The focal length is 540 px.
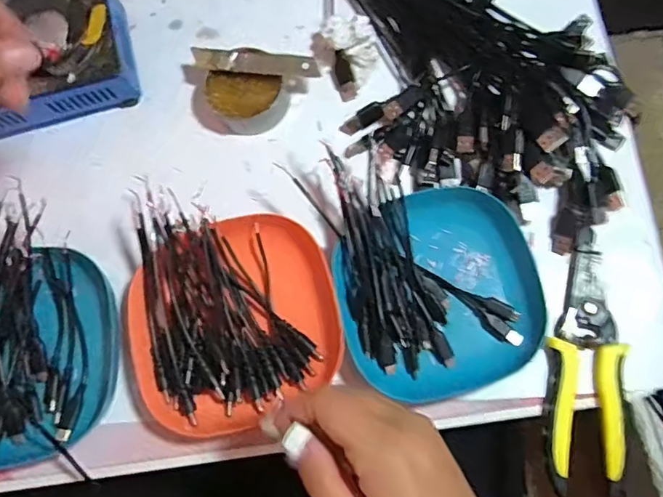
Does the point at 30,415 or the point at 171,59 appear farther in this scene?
the point at 171,59

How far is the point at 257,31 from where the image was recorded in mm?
471

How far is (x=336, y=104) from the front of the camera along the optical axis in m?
0.442

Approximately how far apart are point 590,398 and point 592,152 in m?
0.185

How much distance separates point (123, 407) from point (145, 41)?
0.298 meters

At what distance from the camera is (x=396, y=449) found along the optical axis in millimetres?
261

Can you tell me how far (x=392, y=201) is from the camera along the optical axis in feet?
1.258

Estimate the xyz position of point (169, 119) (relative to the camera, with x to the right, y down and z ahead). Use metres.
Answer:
(-0.131, -0.108, 0.461)

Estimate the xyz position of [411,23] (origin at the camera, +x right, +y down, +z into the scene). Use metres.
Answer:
(0.068, -0.191, 0.440)

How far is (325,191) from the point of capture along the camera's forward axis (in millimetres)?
426

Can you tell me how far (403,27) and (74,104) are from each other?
0.875 feet

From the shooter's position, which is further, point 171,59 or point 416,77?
point 171,59

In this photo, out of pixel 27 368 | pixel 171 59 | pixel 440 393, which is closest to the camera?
pixel 440 393

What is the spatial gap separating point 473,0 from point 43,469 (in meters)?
0.483

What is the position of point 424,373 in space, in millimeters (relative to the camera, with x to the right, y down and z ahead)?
(67, 88, 376)

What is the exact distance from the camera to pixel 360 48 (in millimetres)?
431

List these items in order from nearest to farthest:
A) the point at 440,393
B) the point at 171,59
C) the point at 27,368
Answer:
the point at 440,393, the point at 27,368, the point at 171,59

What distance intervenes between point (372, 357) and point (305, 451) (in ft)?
0.356

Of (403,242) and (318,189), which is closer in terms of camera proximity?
(403,242)

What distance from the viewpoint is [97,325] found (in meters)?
0.412

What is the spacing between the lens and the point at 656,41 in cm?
91.3

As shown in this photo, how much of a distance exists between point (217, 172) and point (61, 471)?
23.4cm

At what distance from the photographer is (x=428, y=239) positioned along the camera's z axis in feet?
1.310
